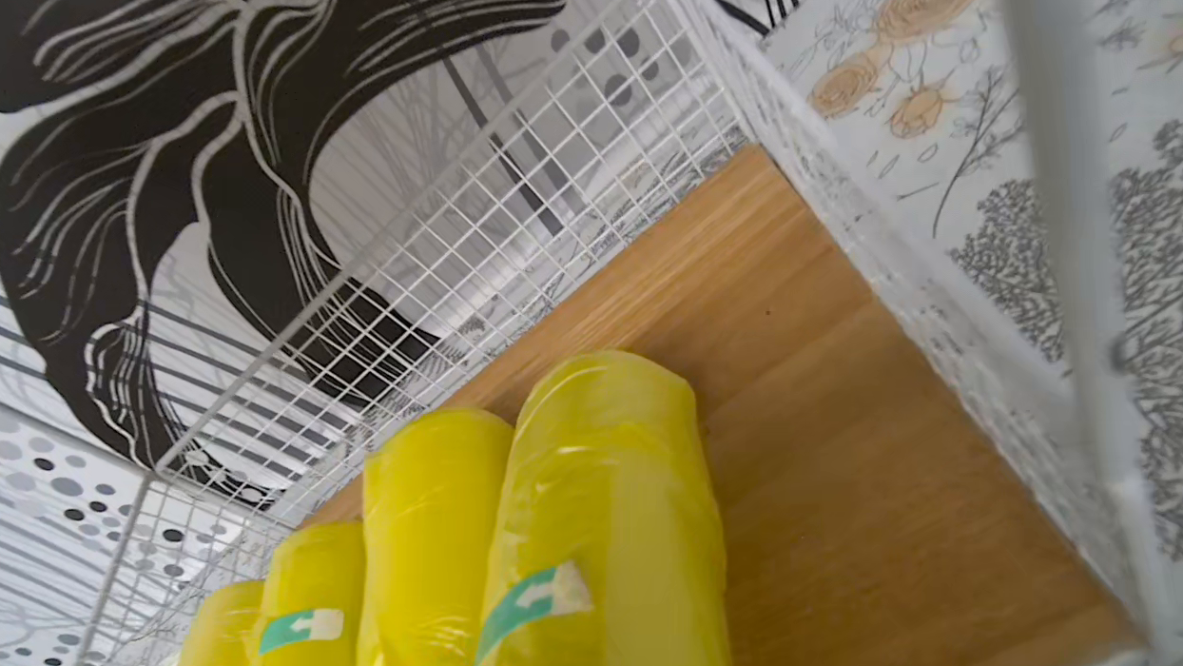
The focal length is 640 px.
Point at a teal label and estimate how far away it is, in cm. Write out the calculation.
Location: (534, 605)
Endpoints: (480, 637), (582, 578)
Span in the image = sqrt((582 - 480)^2 + (637 - 578)^2) = 118 px
Real span: about 1.9 cm
Depth = focal length * real span / span in the image = 640 * 1.9 / 118 = 10.3 cm
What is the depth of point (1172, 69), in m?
0.167
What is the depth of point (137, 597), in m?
0.473
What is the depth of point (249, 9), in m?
0.277
